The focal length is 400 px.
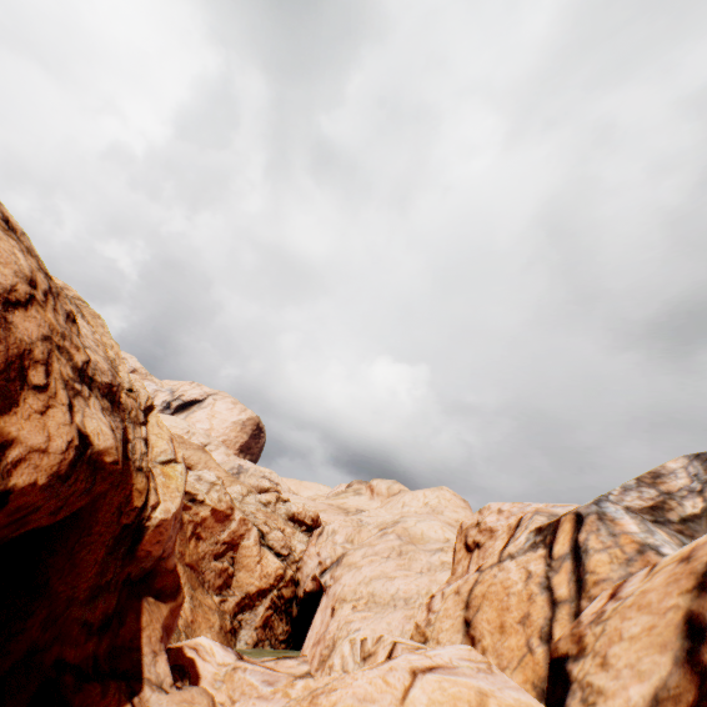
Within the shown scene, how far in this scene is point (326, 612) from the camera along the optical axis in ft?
70.3

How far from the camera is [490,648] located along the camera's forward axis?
13.5 metres

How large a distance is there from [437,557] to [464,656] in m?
10.2

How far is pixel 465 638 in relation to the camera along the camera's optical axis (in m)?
14.8

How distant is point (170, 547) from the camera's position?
1276 cm

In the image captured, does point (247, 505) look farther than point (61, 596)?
Yes

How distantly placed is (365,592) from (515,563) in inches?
360

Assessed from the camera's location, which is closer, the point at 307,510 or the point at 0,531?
the point at 0,531

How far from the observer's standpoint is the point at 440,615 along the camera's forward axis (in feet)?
54.4

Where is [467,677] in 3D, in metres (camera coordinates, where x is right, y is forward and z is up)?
(3.56, 12.09, -10.14)

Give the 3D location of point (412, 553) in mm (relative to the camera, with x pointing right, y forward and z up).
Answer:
(3648, 24121, -12398)

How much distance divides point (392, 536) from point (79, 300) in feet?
73.1

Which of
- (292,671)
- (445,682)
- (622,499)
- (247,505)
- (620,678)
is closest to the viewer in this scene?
(620,678)

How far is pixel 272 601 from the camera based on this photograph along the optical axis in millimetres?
28104

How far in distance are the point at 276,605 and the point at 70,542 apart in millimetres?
24341

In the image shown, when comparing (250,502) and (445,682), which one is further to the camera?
(250,502)

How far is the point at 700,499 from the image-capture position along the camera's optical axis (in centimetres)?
1319

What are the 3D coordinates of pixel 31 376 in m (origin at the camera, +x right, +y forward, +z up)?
(-5.06, 6.26, -0.39)

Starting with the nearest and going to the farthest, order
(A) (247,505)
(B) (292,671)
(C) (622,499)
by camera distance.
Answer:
(C) (622,499) → (B) (292,671) → (A) (247,505)

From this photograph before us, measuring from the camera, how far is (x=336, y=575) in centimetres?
2441

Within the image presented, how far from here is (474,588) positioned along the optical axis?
16065mm

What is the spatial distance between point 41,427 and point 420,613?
1816 centimetres

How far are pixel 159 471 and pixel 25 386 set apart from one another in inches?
320
